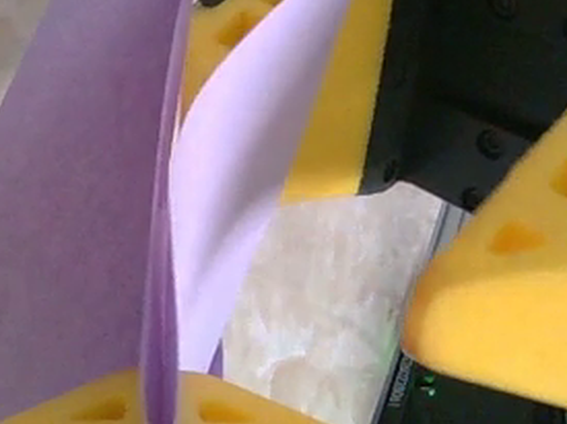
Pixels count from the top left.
**Question:** Tell which is farther away: the spot at x=415, y=42 or the spot at x=324, y=81.
**Answer:** the spot at x=415, y=42

**Question:** Is the spot at x=227, y=29 nearer to the point the photo was taken from than the spot at x=565, y=394?
**Answer:** nope

**Question:** Can you estimate how far the spot at x=267, y=79 is from the spot at x=227, y=29?
**Answer:** about 0.017 meters

**Question:** What's the z-distance of the spot at x=291, y=330 from the camera?
**Answer:** about 0.323 meters

**Question:** Guess how far the spot at x=240, y=206 is from the lens.
**Answer:** about 0.137 meters

